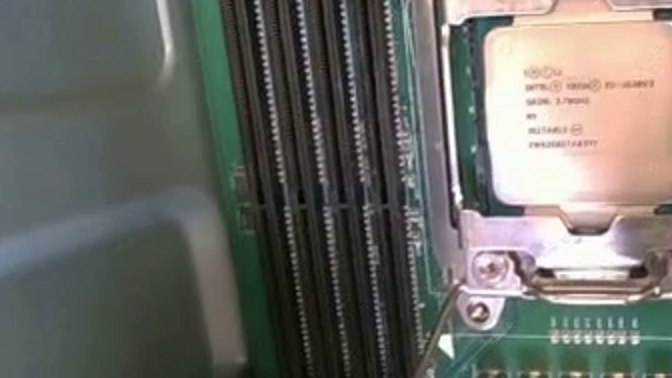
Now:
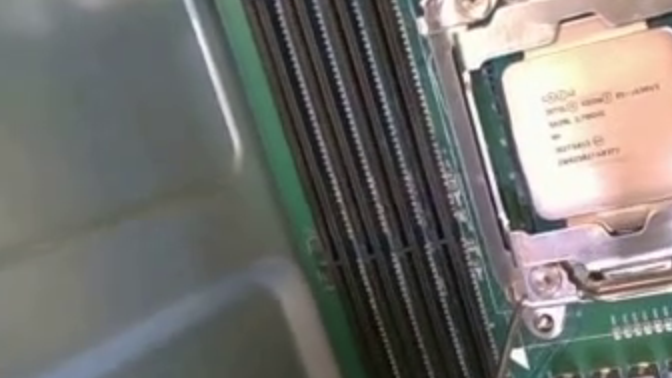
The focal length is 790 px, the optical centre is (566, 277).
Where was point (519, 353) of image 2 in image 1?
[446, 339]
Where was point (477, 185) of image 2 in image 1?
[433, 151]
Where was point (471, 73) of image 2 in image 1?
[450, 27]
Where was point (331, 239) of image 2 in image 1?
[259, 179]
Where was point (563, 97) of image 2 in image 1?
[547, 74]
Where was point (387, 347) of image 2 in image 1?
[301, 308]
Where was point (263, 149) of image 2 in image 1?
[198, 64]
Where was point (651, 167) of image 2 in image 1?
[627, 168]
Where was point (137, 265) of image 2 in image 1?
[24, 168]
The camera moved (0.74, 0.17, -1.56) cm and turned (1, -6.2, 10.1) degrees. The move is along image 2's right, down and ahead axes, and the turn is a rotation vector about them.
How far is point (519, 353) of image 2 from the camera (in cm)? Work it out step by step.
Same point in image 1: (446, 339)
Lens distortion: small
With the camera's turn undone = (446, 339) rotated by (-1, 6.2, -10.1) degrees = (546, 365)
Parallax in x = 546 - 519 = 27 px
Pixels from centre = 546 - 566 = -20 px
Depth = (focal length · move right - pixels from centre · move ahead) / parallax = (790 · 0.74 - (-20) · (-1.56)) / 27 = (584.6 - 31.2) / 27 = 553.4 / 27 = 20.5 cm
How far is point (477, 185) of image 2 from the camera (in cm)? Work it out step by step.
Same point in image 1: (433, 151)
Lens distortion: small
With the camera's turn undone = (433, 151) rotated by (-1, 6.2, -10.1) degrees = (501, 184)
Parallax in x = 501 - 477 = 24 px
Pixels from centre = 501 - 566 = -65 px
Depth = (focal length · move right - pixels from centre · move ahead) / parallax = (790 · 0.74 - (-65) · (-1.56)) / 24 = (584.6 - 101.4) / 24 = 483.2 / 24 = 20.1 cm
